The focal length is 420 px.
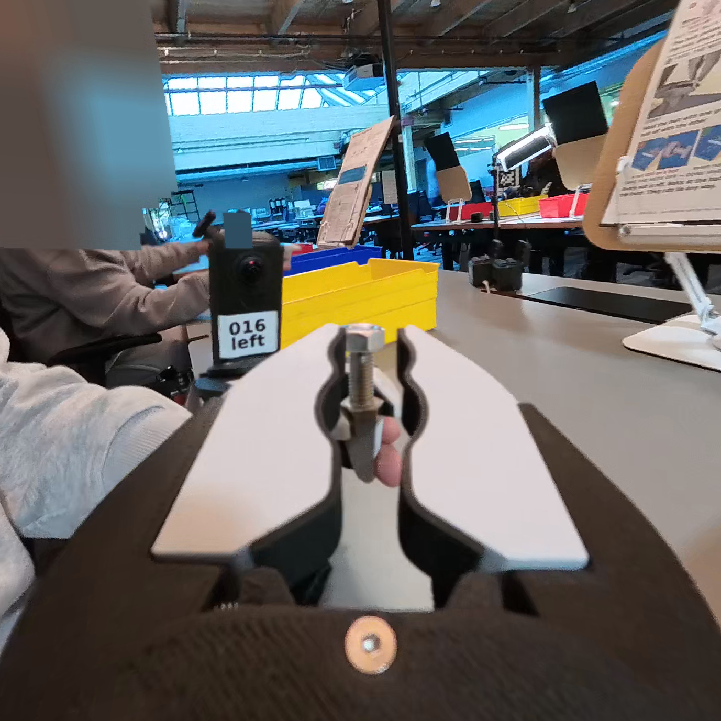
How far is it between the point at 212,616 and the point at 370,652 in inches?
0.80

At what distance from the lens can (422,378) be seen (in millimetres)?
104

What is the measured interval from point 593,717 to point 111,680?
53 millimetres

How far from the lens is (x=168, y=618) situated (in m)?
0.06

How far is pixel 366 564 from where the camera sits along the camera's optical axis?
26.1 cm

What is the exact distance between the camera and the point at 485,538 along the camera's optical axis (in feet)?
0.22

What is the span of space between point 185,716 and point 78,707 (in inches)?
0.45

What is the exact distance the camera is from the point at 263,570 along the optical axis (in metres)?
0.06

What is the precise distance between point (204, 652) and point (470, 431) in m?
0.06

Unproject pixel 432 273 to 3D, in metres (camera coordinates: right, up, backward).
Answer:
(0.112, 0.131, -0.631)

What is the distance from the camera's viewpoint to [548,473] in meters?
0.08

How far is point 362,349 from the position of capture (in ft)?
0.49

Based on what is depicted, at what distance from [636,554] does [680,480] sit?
28.5cm

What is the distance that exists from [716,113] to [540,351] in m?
0.29

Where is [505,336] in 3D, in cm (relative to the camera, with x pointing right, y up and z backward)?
(21.3, 3.5, -60.2)

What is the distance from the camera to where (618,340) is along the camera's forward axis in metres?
0.53

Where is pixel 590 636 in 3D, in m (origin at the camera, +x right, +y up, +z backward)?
(0.031, -0.036, -0.055)

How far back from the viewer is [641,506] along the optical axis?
0.27 m
